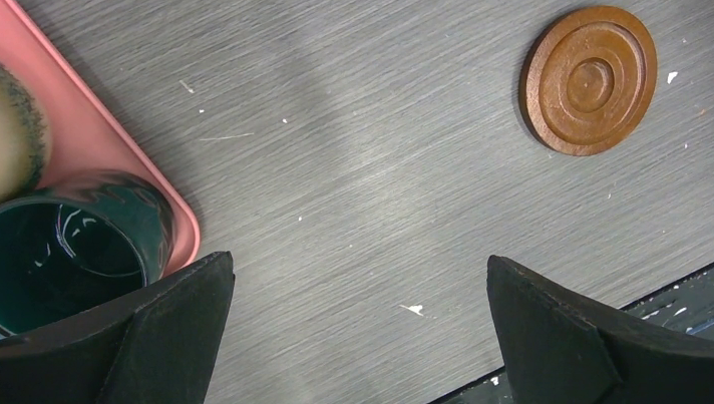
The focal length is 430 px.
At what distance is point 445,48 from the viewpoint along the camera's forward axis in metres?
0.310

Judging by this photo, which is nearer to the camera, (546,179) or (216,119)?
(216,119)

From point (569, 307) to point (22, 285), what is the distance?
28.8 cm

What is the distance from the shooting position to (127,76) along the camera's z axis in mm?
284

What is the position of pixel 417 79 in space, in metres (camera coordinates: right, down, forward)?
(0.044, -0.088, 0.313)

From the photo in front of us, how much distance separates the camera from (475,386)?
40.4 centimetres

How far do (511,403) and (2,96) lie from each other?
460mm

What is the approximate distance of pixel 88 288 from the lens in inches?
11.49

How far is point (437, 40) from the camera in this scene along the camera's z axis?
308 millimetres

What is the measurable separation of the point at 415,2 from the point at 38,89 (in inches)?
9.91

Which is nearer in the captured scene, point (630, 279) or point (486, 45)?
point (486, 45)

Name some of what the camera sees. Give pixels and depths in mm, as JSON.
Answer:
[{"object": "pink tray", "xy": [92, 130], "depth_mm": 288}, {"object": "dark green cup", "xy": [61, 256], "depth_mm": 292}]

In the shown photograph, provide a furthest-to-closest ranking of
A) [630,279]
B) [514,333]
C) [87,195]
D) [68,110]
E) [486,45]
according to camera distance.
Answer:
1. [630,279]
2. [486,45]
3. [68,110]
4. [87,195]
5. [514,333]

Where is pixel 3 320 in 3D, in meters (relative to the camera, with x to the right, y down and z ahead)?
(-0.187, 0.063, 0.230)

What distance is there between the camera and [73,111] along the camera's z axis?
0.283 metres

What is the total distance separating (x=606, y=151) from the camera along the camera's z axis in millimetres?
353

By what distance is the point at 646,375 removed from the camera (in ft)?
0.208

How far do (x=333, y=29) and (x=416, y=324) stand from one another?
0.246m
